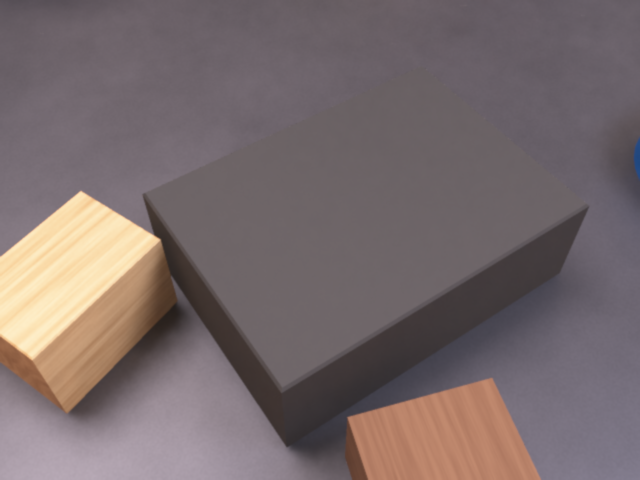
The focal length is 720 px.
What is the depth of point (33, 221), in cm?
25.9
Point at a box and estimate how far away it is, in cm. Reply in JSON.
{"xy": [360, 244], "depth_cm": 20.7}
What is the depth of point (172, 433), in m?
0.210
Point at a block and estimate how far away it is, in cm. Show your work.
Position in the image: (79, 298)
Edges: (5, 364), (139, 227)
Size in the image = √((139 − 5)² + (364 − 227)²) = 192 px
Actual size ≈ 5.7 cm
Depth = focal length × actual size / size in the image = 720 × 5.7 / 192 = 21.4 cm
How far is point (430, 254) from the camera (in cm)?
20.4
